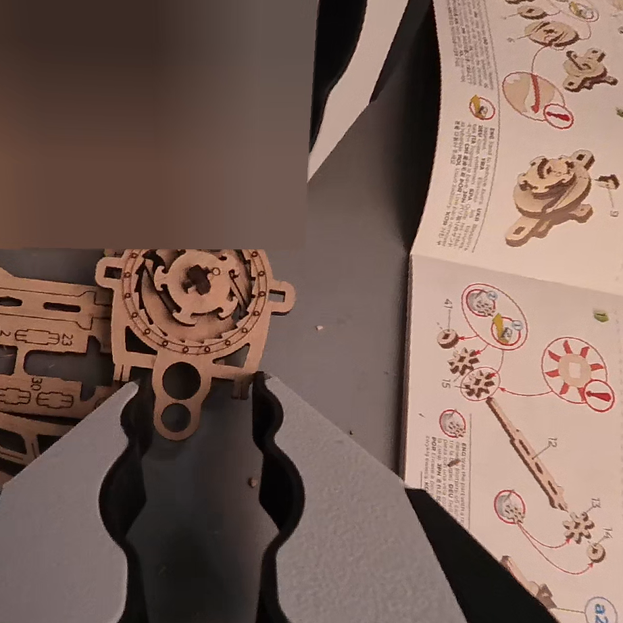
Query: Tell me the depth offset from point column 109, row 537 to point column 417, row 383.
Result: around 9.9 centimeters
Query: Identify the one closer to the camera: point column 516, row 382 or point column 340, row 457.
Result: point column 340, row 457
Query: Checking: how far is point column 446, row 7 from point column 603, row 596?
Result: around 20.7 centimeters
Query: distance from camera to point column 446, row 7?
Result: around 23.8 centimeters
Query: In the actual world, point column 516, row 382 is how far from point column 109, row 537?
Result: around 14.5 centimeters
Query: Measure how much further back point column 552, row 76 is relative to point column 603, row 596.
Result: around 6.7 centimeters
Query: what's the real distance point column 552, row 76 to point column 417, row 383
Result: around 12.3 centimeters
